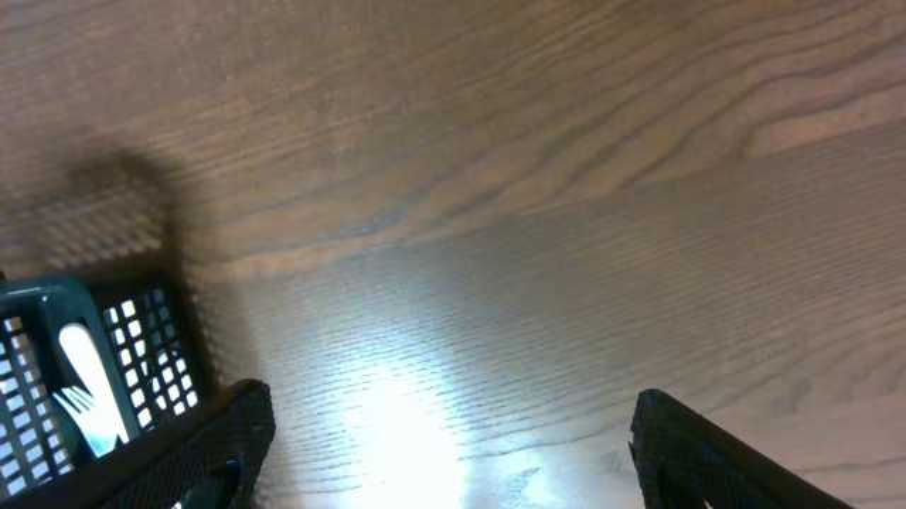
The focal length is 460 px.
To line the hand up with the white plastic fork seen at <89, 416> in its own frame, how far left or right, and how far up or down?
25.9 centimeters to the left; 17.1 centimeters down
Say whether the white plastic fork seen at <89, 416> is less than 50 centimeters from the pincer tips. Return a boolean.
True
